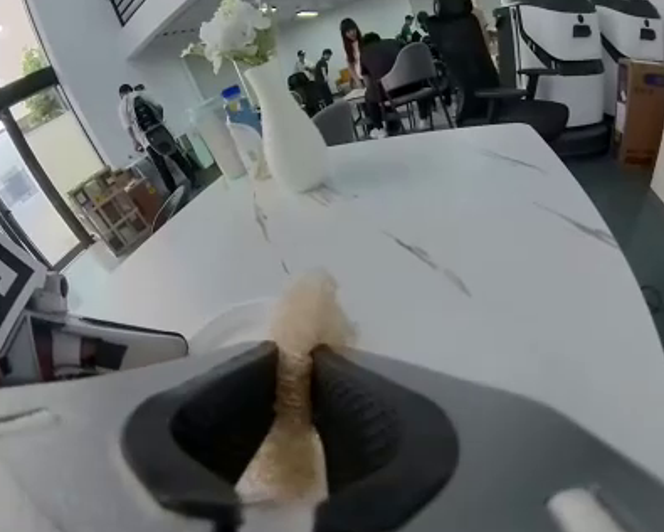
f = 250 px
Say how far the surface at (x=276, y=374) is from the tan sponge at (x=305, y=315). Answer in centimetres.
roughly 3 cm
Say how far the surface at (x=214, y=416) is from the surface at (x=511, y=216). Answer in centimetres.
roughly 29 cm
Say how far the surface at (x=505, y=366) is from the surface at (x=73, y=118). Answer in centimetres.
roughly 496 cm
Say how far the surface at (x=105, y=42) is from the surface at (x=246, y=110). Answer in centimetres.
roughly 481 cm
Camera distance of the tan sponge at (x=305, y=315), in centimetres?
roughly 11 cm
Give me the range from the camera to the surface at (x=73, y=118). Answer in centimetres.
roughly 219 cm
